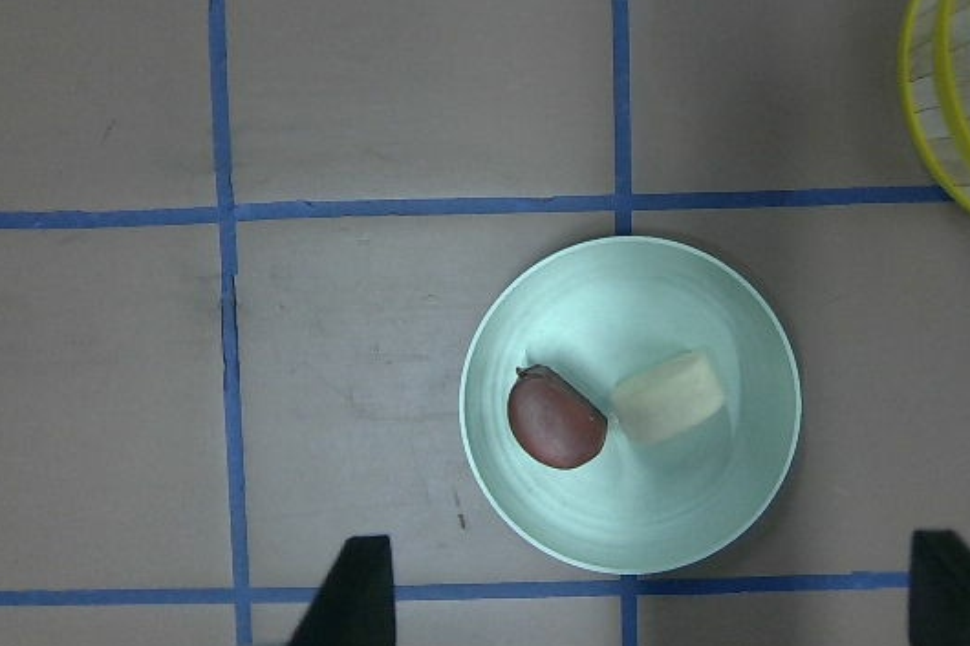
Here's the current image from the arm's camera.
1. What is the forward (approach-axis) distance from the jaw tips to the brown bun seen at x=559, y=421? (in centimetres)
To be level with the brown bun seen at x=559, y=421, the gripper must still advance 31.3 centimetres.
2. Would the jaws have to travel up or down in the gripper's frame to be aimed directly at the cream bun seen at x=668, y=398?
To aim directly at the cream bun seen at x=668, y=398, the end effector must shift, in its own frame, down.
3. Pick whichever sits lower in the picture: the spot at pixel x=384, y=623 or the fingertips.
In the picture, the spot at pixel x=384, y=623 appears lower than the fingertips.
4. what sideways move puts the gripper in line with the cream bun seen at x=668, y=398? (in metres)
Laterally, the cream bun seen at x=668, y=398 lies away from the gripper tips by 0.038 metres to the right.
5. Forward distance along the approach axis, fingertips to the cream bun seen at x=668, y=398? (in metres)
The cream bun seen at x=668, y=398 lies ahead of the gripper tips, along the gripper axis, by 0.315 metres.
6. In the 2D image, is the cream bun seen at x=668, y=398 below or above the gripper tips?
In the 2D image, the cream bun seen at x=668, y=398 is above the gripper tips.
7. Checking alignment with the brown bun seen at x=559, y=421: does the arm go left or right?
In the photo, the brown bun seen at x=559, y=421 is found to the left of the gripper.
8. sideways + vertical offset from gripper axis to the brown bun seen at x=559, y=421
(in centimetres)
The in-plane displacement from the gripper axis to the brown bun seen at x=559, y=421 amounts to 2.4 centimetres to the left and 7.3 centimetres down.
